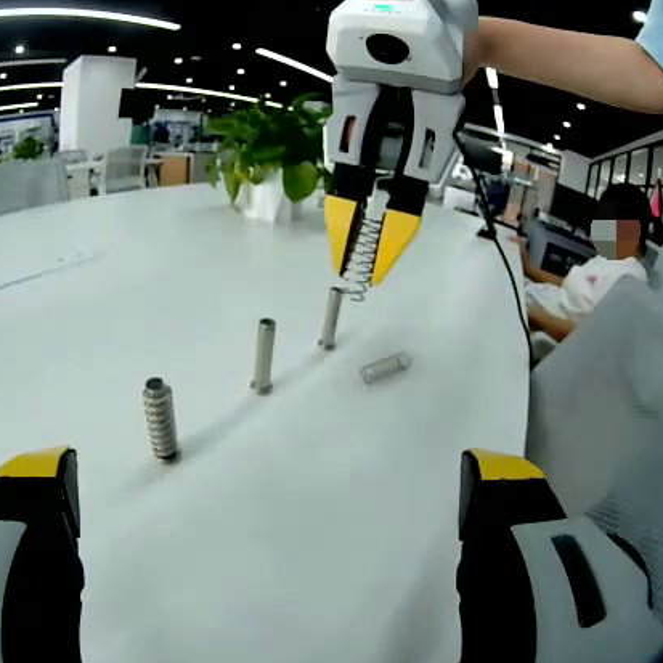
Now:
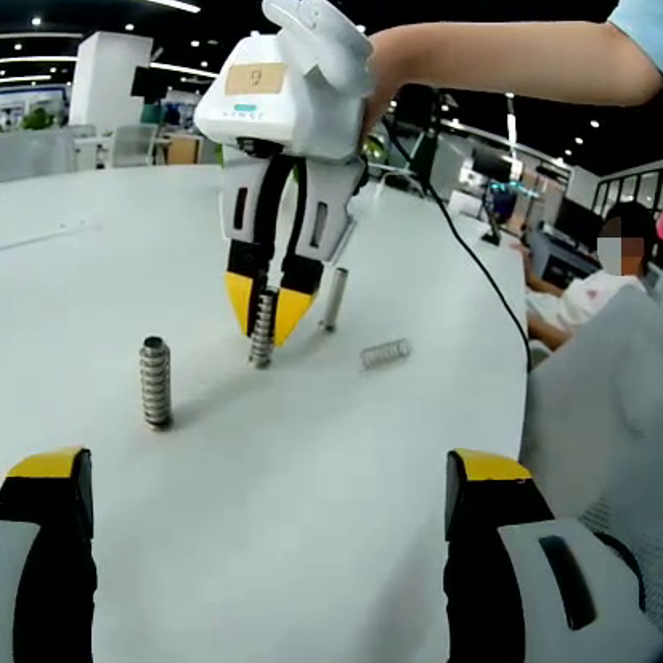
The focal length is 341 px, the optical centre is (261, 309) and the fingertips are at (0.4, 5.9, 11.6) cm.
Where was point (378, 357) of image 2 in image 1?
[378, 372]
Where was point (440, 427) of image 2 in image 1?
[444, 436]
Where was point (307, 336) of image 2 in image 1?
[308, 357]
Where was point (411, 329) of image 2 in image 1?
[411, 340]
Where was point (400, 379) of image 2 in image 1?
[402, 391]
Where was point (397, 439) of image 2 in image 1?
[401, 452]
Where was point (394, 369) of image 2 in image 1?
[395, 382]
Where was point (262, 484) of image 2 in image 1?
[270, 507]
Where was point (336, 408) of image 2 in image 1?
[339, 427]
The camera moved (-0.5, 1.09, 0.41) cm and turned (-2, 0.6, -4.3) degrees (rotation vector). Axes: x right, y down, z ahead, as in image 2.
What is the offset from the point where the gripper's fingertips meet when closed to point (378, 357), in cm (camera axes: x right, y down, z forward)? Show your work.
In image 1: (378, 372)
Lens distortion: too large to triangulate
Depth ≈ 26.5 cm
Right of the camera ≈ 9.6 cm
Down from the camera ≈ 3.9 cm
From the fingertips = (right, down, depth) - fingertips = (9.6, 3.9, 26.5) - (0.4, 5.9, 11.6) = (9.2, -2.0, 14.9) cm
Would closing now pinch that exact spot? no
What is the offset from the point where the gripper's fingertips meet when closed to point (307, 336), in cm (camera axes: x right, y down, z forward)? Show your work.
In image 1: (308, 357)
Lens distortion: too large to triangulate
Depth ≈ 29.1 cm
Right of the camera = (x - centre x) * depth / focal length = (307 - 261) * 29.1 / 341 = 3.9 cm
Down from the camera = (y - centre y) * depth / focal length = (336 - 309) * 29.1 / 341 = 2.3 cm
From the fingertips = (right, down, depth) - fingertips = (3.9, 2.3, 29.1) - (0.4, 5.9, 11.6) = (3.5, -3.6, 17.5) cm
Would closing now pinch that exact spot? no
